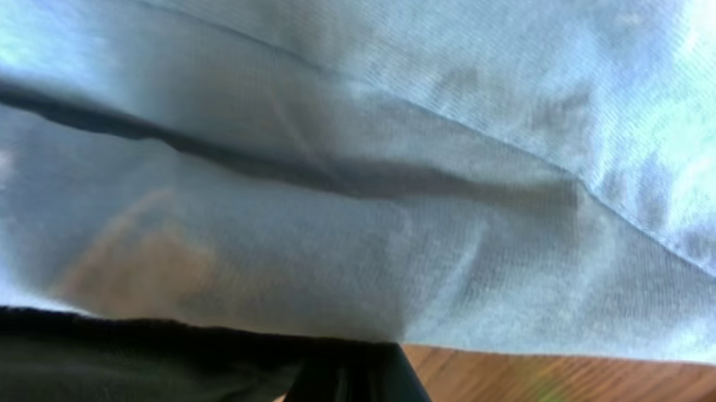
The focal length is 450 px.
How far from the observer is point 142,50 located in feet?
0.277

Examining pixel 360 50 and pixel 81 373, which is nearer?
pixel 360 50

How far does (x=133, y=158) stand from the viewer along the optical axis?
0.088 metres

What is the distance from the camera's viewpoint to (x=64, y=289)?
0.285 feet

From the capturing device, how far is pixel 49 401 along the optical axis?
4.40 inches

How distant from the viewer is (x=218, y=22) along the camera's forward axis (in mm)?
84

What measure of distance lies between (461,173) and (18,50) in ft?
0.295

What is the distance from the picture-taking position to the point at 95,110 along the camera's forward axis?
8.8 cm

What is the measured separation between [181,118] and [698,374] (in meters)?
0.183

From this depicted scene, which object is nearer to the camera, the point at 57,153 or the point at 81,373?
the point at 57,153

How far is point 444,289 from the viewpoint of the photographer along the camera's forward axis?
0.095m

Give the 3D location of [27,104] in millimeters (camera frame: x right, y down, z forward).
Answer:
(-65, -19, 86)

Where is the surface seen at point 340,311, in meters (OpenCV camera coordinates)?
(-0.004, 0.023, 0.093)

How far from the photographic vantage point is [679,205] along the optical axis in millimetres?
105

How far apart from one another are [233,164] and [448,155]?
4.6 centimetres

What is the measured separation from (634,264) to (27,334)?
14.4 centimetres
